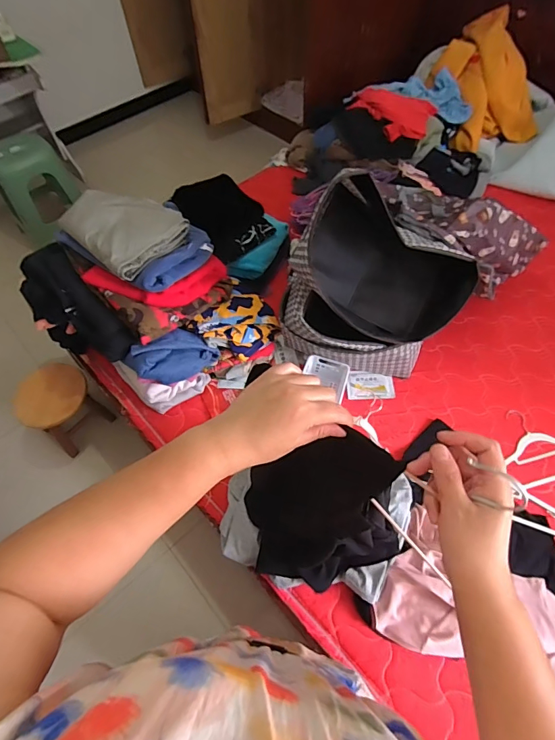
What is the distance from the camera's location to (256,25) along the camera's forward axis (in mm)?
2133

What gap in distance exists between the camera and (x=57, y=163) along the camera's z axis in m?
1.89

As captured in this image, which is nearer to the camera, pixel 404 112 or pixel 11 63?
pixel 404 112

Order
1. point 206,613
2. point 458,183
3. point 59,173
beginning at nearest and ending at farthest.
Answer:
point 206,613 < point 458,183 < point 59,173

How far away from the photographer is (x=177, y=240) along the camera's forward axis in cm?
111.8

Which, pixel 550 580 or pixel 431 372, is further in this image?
pixel 431 372

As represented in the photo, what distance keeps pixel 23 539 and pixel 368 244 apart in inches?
40.13

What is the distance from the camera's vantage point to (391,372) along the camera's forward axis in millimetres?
1203

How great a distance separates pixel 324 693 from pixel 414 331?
95.2cm

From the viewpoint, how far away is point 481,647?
0.33 metres

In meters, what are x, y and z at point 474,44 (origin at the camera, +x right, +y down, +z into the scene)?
(0.770, -1.271, 1.626)

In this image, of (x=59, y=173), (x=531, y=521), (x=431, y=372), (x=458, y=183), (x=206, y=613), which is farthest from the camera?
(x=59, y=173)

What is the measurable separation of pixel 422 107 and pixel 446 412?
1161 millimetres

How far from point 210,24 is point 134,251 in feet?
5.44

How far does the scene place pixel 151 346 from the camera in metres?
1.12

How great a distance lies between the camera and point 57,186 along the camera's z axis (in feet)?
6.55

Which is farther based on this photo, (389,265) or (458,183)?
(458,183)

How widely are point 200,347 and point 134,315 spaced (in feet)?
0.64

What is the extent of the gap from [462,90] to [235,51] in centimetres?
120.6

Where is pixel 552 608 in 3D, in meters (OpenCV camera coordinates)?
(0.577, 0.499, 0.873)

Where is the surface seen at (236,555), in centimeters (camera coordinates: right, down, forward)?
(-9.5, 43.2, 96.9)

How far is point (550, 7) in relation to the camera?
158.3 centimetres

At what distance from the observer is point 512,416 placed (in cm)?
115.1
